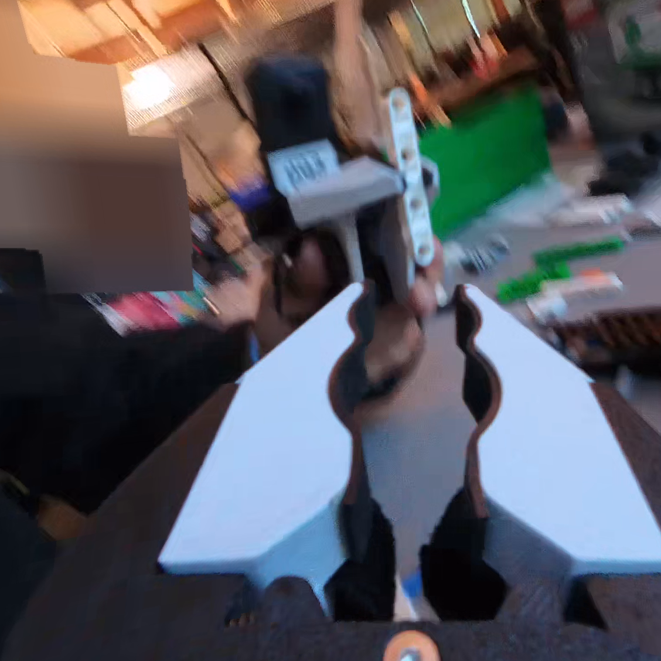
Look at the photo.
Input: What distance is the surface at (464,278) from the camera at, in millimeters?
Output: 439mm.
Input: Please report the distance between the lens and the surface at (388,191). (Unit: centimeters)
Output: 15.6cm.
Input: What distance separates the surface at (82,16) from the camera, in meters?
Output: 5.343m.
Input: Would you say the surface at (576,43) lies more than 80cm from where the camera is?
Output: No.
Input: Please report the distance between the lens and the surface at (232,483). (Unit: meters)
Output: 0.078m.
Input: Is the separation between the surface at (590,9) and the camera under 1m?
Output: Yes.
